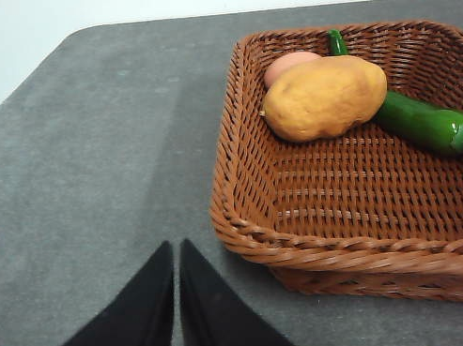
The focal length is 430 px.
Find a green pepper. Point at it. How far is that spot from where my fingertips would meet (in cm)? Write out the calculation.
Where the fingertips would meet: at (180, 252), depth ≈ 12.3 cm
Green pepper: at (419, 121), depth ≈ 30.7 cm
Ahead = object depth - fingertip depth = 30.7 - 12.3 = 18.4 cm
Right of the fingertips ≈ 17.2 cm
Down from the fingertips ≈ -5.1 cm
Distance = √(ahead² + right² + down²) = √(18.4² + 17.2² + (-5.1)²) = 25.7 cm
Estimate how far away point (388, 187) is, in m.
0.29
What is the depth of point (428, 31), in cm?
38.6
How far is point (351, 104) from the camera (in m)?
0.31
